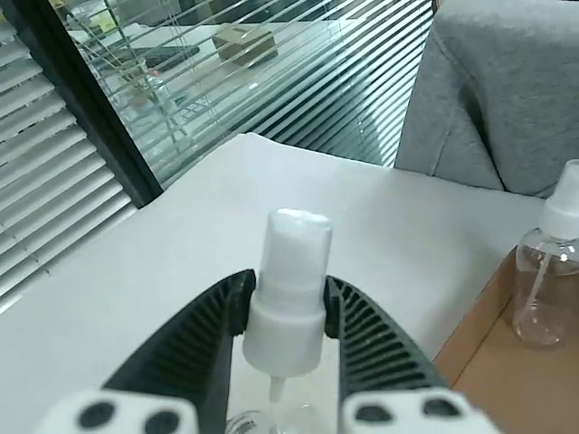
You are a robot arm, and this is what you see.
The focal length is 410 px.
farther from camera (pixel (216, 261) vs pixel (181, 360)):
pixel (216, 261)
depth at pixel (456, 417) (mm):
73
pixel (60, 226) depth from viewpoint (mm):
565
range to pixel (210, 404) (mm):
85
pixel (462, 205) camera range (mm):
418
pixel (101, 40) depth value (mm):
549
